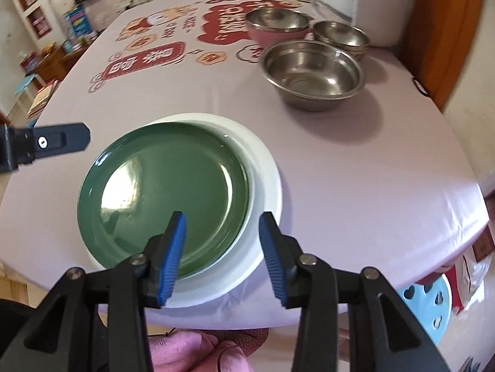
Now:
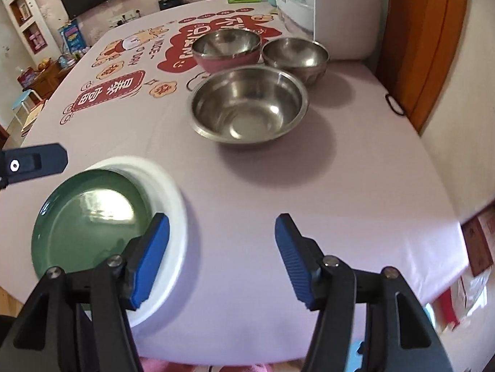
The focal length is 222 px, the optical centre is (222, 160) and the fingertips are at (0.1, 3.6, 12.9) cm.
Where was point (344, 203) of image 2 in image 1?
[396, 158]
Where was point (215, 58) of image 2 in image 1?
[271, 30]
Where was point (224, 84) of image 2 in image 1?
[290, 52]
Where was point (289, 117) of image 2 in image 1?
[347, 86]
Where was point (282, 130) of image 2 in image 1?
[346, 95]
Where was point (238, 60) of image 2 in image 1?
[291, 35]
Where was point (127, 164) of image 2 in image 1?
[195, 119]
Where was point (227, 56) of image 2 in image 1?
[281, 30]
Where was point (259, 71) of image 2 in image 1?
[318, 46]
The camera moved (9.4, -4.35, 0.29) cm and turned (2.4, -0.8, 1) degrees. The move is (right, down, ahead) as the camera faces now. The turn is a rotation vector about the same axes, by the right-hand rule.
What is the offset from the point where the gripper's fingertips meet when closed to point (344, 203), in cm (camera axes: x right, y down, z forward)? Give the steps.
Same point in image 1: (396, 158)
Lens distortion: too large to triangulate
Depth by eye ≈ 21.2 cm
Right of the camera ≈ 13.2 cm
Down from the camera ≈ 4.7 cm
From the fingertips = (right, down, depth) - fingertips = (13.2, 4.7, 21.2) - (0.1, 3.6, 12.9) = (13.1, 1.1, 8.3) cm
Between the fingers? no
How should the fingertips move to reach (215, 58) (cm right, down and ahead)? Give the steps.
Same point in image 1: (271, 30)
Lens distortion: too large to triangulate
Depth by eye ≈ 31.2 cm
Right of the camera ≈ -1.0 cm
Down from the camera ≈ -15.4 cm
From the fingertips = (right, down, depth) - fingertips = (-1.0, -15.4, 31.2) - (0.1, 3.6, 12.9) = (-1.1, -19.0, 18.3) cm
Between the fingers? no
